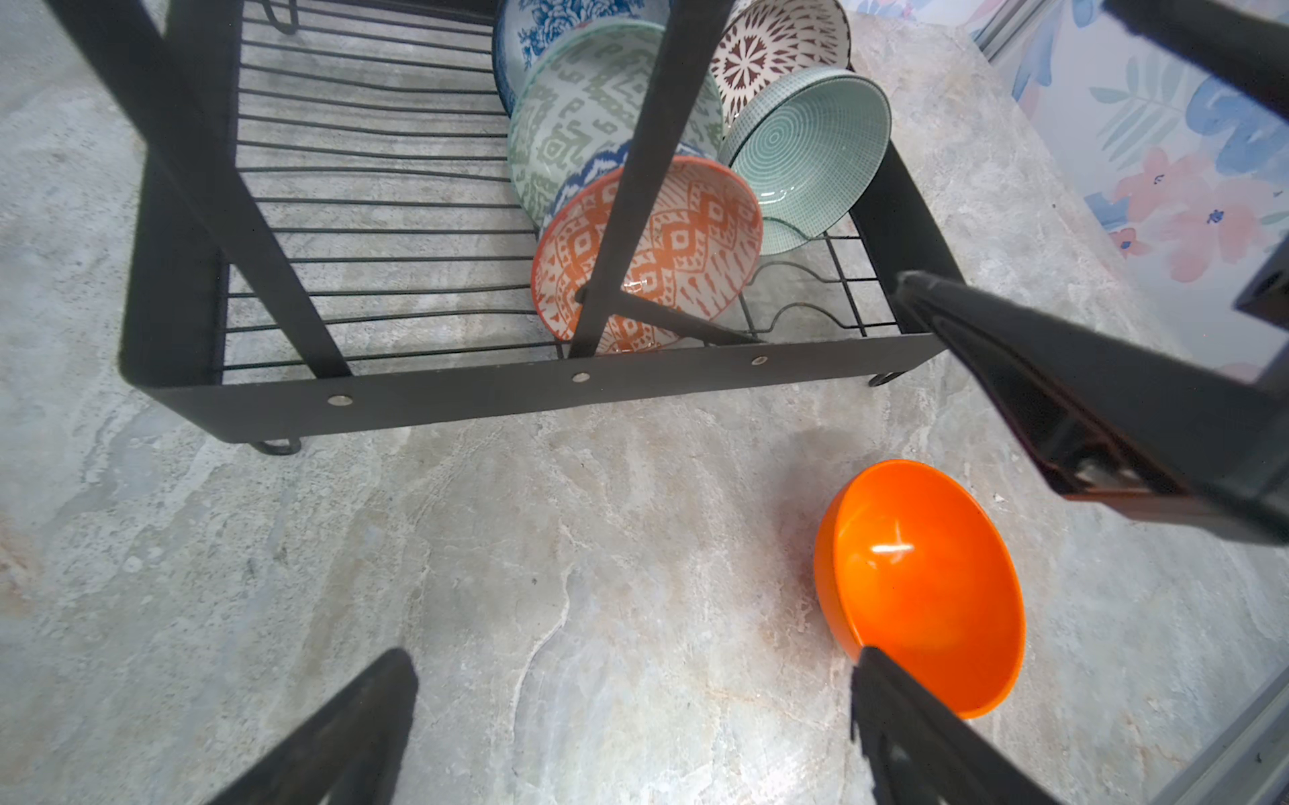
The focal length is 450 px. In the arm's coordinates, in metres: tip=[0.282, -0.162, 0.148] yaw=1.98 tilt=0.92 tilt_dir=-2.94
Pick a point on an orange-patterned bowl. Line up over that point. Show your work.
Orange-patterned bowl: pixel (691, 270)
Going straight down, the gripper lands at: (554, 649)
Gap right in the picture ~ 0.064 m
Gap up in the picture ~ 0.188 m
Picture right, in the arm's axes = (cos(yaw), sin(yaw)) = (cos(1.98), sin(1.98)) = (-0.398, 0.917)
Picture up, in the arm's axes = (-sin(yaw), cos(yaw)) = (-0.917, -0.398)
Move = gap right * picture right + gap up * picture up = 0.064 * (-0.398, 0.917) + 0.188 * (-0.917, -0.398) = (-0.198, -0.016) m
Goal = tip + move = (0.282, -0.162) + (-0.198, -0.016) = (0.084, -0.178) m
Length of the move = sqrt((-0.198)**2 + (-0.016)**2) = 0.199 m
Lined up before the move (within 0.02 m)? 0.199 >= 0.02, so no
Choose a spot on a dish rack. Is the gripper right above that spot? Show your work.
Dish rack: pixel (319, 119)
Going straight down, the gripper lands at: (554, 649)
Gap right in the picture ~ -0.162 m
Gap up in the picture ~ 0.281 m
Picture right, in the arm's axes = (cos(yaw), sin(yaw)) = (cos(1.98), sin(1.98)) = (-0.398, 0.917)
Picture up, in the arm's axes = (-sin(yaw), cos(yaw)) = (-0.917, -0.398)
Move = gap right * picture right + gap up * picture up = -0.162 * (-0.398, 0.917) + 0.281 * (-0.917, -0.398) = (-0.193, -0.260) m
Goal = tip + move = (0.282, -0.162) + (-0.193, -0.260) = (0.089, -0.422) m
Length of the move = sqrt((-0.193)**2 + (-0.260)**2) = 0.324 m
Lined up (within 0.02 m)? 0.324 >= 0.02, so no
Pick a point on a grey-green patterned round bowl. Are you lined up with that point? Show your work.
Grey-green patterned round bowl: pixel (807, 138)
Going straight down, the gripper lands at: (554, 649)
Gap right in the picture ~ 0.145 m
Gap up in the picture ~ 0.289 m
Picture right, in the arm's axes = (cos(yaw), sin(yaw)) = (cos(1.98), sin(1.98)) = (-0.398, 0.917)
Picture up, in the arm's axes = (-sin(yaw), cos(yaw)) = (-0.917, -0.398)
Move = gap right * picture right + gap up * picture up = 0.145 * (-0.398, 0.917) + 0.289 * (-0.917, -0.398) = (-0.323, 0.018) m
Goal = tip + move = (0.282, -0.162) + (-0.323, 0.018) = (-0.041, -0.144) m
Length of the move = sqrt((-0.323)**2 + 0.018**2) = 0.324 m
Lined up (within 0.02 m)? 0.324 >= 0.02, so no
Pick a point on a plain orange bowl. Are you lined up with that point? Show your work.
Plain orange bowl: pixel (915, 574)
Going straight down, the gripper lands at: (554, 649)
Gap right in the picture ~ 0.198 m
Gap up in the picture ~ 0.032 m
Picture right, in the arm's axes = (cos(yaw), sin(yaw)) = (cos(1.98), sin(1.98)) = (-0.398, 0.917)
Picture up, in the arm's axes = (-sin(yaw), cos(yaw)) = (-0.917, -0.398)
Move = gap right * picture right + gap up * picture up = 0.198 * (-0.398, 0.917) + 0.032 * (-0.917, -0.398) = (-0.108, 0.169) m
Goal = tip + move = (0.282, -0.162) + (-0.108, 0.169) = (0.174, 0.007) m
Length of the move = sqrt((-0.108)**2 + 0.169**2) = 0.201 m
Lined up (within 0.02 m)? 0.201 >= 0.02, so no
